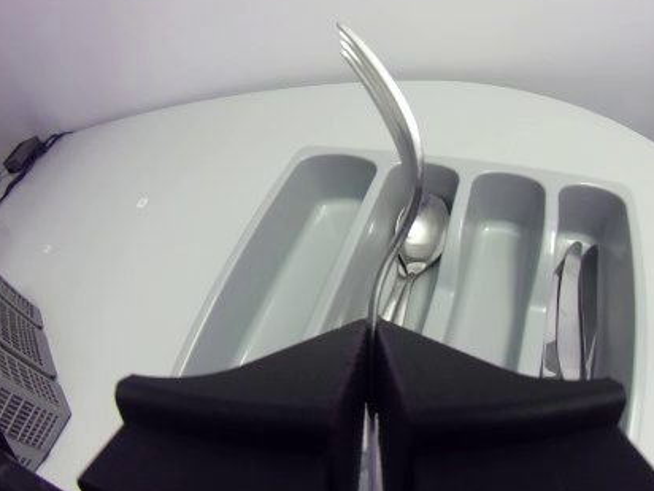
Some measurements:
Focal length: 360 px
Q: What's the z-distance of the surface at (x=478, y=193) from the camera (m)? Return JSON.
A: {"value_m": 0.251}
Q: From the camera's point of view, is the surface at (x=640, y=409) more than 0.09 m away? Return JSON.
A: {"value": true}
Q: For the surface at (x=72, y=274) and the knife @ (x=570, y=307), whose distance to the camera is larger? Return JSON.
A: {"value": "surface at (x=72, y=274)"}
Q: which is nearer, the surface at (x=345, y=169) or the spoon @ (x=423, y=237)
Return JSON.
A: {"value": "spoon @ (x=423, y=237)"}
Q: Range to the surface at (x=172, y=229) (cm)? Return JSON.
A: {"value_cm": 40.2}
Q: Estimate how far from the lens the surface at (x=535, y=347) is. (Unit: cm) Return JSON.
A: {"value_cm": 19.0}
